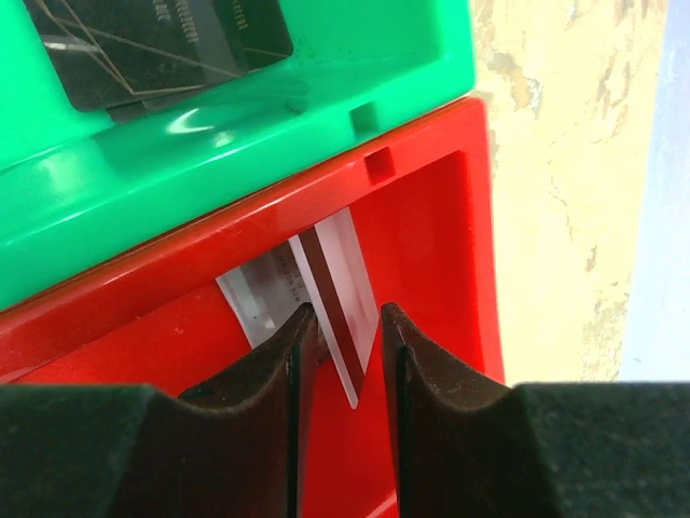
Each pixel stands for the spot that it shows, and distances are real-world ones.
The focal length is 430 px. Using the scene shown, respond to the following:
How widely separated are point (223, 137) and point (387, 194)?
7.1cm

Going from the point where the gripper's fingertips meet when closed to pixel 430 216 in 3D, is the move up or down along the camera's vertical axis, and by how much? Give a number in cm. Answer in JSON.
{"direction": "up", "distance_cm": 3.0}

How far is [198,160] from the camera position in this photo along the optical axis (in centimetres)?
7.4

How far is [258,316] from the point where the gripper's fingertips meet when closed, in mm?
41

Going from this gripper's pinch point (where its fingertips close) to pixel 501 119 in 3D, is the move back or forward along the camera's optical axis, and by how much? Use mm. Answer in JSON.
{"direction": "forward", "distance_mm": 75}

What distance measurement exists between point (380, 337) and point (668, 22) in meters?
0.291

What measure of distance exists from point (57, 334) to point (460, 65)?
98 millimetres

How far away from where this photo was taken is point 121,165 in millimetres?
83

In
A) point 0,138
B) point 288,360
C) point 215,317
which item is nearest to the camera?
point 288,360

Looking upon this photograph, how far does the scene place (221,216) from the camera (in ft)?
0.258

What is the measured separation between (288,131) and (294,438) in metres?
0.063

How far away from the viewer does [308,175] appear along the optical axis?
85mm

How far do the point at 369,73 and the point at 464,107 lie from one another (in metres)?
0.024

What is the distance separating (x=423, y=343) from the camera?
103 mm

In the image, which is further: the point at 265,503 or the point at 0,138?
the point at 0,138

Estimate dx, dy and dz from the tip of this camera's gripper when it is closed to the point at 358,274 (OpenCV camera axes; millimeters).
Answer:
(4, -12, 27)

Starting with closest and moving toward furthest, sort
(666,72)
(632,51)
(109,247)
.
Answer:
1. (109,247)
2. (632,51)
3. (666,72)

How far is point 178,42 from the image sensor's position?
0.126m

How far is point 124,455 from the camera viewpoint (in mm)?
31

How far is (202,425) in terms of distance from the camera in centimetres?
4.5

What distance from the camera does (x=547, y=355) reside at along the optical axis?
34.0 cm

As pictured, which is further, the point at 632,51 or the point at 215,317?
the point at 632,51

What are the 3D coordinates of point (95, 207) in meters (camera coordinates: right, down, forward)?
(-0.041, -0.009, 0.067)

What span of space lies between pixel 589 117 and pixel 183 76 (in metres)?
0.247

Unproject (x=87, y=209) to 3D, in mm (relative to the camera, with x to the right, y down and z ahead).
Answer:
(-42, -9, 67)

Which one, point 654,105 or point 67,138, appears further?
point 654,105

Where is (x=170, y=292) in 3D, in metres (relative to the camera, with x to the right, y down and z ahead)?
(-0.033, 0.005, 0.076)
